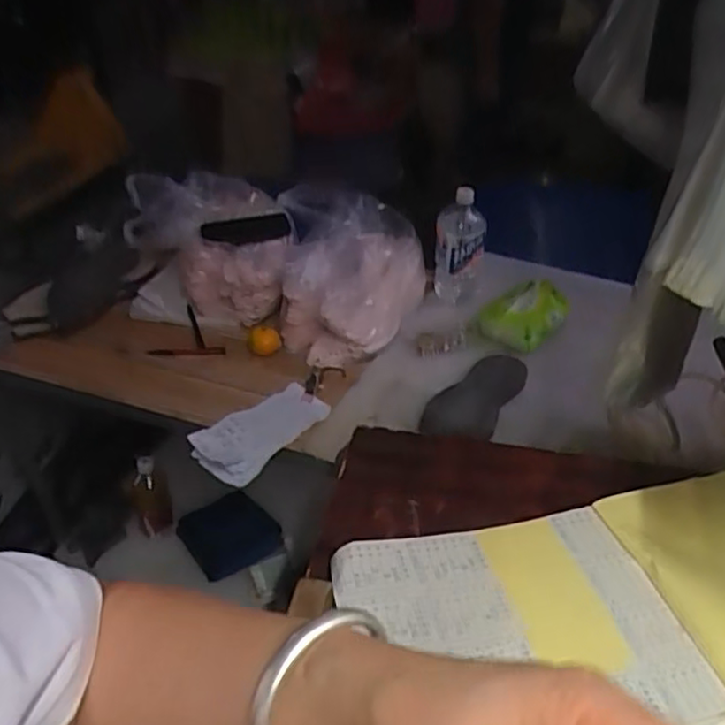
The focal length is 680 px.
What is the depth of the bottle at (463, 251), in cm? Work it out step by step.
Endpoints: (463, 185), (457, 303)
Real size ≈ 21.9 cm
Size in pixels = √((463 − 457)² + (303 − 185)²) = 118 px
Depth = focal length × real size ÷ size in pixels = 680 × 21.9 ÷ 118 = 126.2 cm
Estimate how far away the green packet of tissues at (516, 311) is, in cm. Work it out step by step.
Endpoints: (490, 339), (550, 282)
Real size ≈ 15.0 cm
Size in pixels = √((550 − 490)² + (339 − 282)²) = 83 px
Depth = focal length × real size ÷ size in pixels = 680 × 15.0 ÷ 83 = 122.9 cm
